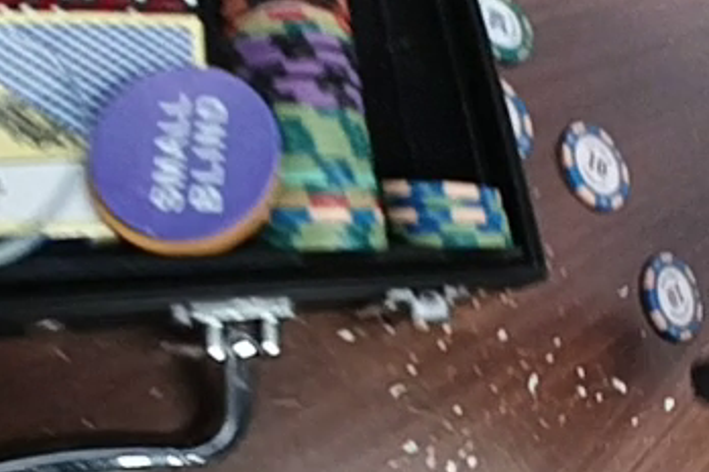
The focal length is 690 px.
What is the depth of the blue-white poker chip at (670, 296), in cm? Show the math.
Real span ≈ 4.0 cm
Edges: (659, 255), (683, 340)
Apparent span = √((683 - 659)² + (340 - 255)²) = 88 px
Distance = focal length · real span / apparent span = 690 · 4.0 / 88 = 31.4 cm
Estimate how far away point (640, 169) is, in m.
0.31
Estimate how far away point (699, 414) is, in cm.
29.0
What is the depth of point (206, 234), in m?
0.15
